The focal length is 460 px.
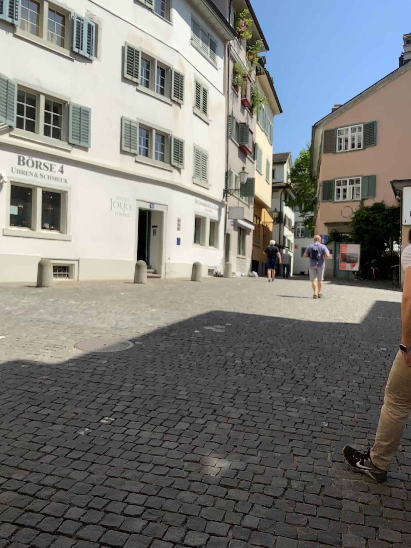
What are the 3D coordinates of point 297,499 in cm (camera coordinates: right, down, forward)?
(50, 124, 252)

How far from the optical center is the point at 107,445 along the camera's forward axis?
10.1 ft

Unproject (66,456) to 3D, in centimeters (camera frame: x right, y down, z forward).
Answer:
(-89, 117, 293)

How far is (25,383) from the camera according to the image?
4348 millimetres

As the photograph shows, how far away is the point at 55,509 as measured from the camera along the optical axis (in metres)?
2.37

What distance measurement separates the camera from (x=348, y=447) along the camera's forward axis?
302 cm

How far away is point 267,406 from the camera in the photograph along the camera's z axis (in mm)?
3893

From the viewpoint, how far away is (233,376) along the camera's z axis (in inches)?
186

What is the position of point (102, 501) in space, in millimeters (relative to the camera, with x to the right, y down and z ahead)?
(-554, 1222, 2457)

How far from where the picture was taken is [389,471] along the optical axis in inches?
108

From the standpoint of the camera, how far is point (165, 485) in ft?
8.59

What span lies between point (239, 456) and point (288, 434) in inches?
20.2

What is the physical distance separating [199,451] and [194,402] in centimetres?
91

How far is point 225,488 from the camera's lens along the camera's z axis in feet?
8.57
